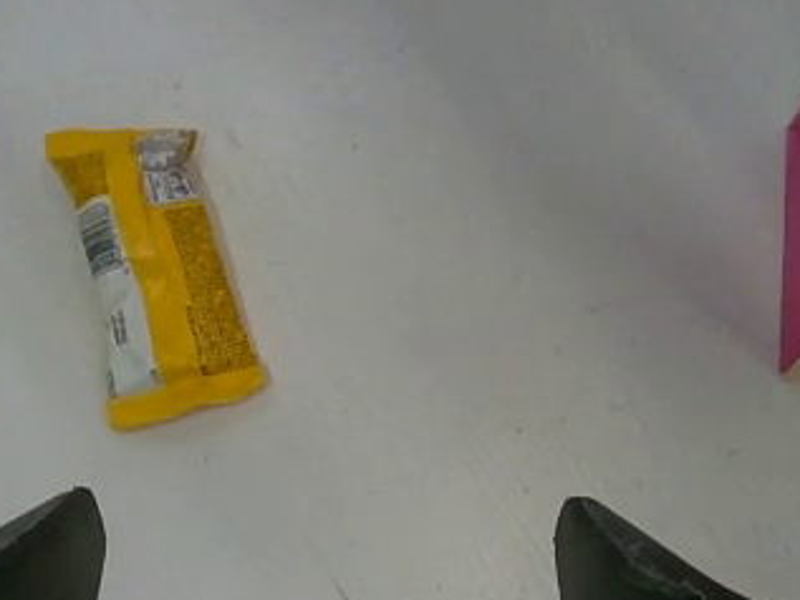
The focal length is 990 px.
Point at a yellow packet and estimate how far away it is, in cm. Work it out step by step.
Pixel: (180, 356)
Edge pixels: (95, 280), (220, 250)
Size in pixels = sqrt((220 - 95)^2 + (280 - 250)^2) = 129 px
Real size ≈ 5.1 cm
Depth = focal length * real size / size in pixels = 990 * 5.1 / 129 = 39.1 cm
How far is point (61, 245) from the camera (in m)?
0.42
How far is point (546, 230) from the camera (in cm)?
40.4
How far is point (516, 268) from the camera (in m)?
0.40
